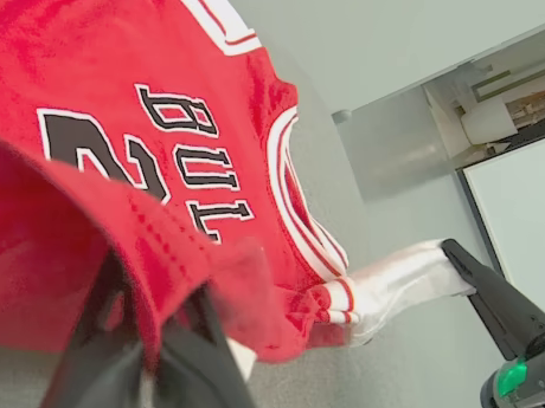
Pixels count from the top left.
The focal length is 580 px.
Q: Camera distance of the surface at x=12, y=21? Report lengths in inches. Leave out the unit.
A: 9.4
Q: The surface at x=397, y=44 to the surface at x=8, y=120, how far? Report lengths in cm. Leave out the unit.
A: 107.2
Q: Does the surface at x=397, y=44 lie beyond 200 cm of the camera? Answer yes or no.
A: no
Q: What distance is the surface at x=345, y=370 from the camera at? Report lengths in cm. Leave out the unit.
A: 47.9
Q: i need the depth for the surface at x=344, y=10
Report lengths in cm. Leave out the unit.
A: 105.5
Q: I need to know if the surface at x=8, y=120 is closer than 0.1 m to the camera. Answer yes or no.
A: no
